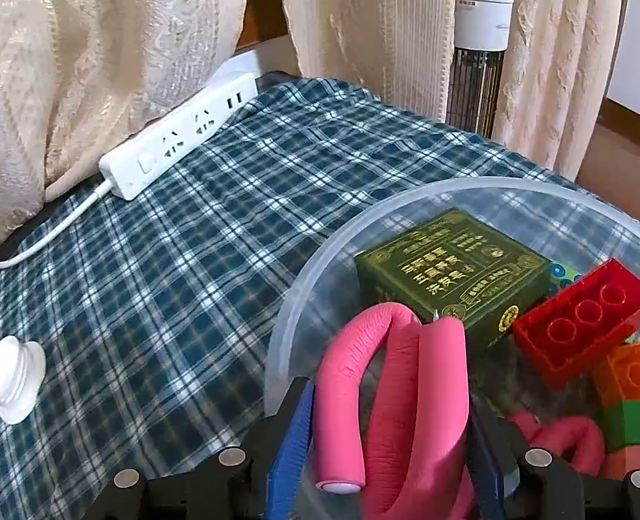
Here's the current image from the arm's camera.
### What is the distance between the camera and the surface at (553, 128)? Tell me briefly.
Roughly 93.8 cm.

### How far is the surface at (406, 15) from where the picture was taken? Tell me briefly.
It's about 37.1 cm away.

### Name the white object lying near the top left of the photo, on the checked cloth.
It is a white power strip with several sockets.

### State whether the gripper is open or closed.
The gripper is open, with its jaws spread apart.

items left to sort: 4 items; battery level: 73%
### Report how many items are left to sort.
There are 4 items left to sort.

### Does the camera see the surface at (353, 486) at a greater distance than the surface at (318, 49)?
No.

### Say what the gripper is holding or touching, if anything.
a bent pink foam stick between its jaws

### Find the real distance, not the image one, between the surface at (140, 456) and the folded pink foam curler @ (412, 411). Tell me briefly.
They're about 13.9 cm apart.

